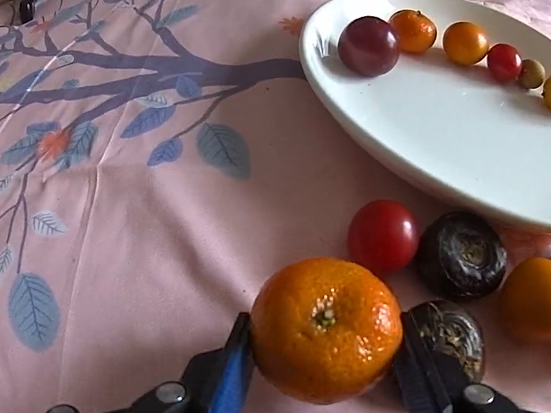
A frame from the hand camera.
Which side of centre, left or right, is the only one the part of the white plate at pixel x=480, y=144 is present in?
right
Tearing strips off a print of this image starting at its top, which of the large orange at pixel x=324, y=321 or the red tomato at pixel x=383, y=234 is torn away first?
the red tomato
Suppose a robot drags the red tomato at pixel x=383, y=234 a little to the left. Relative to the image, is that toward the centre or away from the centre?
toward the centre
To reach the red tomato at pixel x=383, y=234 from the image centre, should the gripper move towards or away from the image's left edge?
away from
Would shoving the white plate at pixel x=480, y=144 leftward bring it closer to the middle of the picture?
yes
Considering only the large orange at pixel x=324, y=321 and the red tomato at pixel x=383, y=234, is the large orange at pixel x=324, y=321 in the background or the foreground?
the foreground
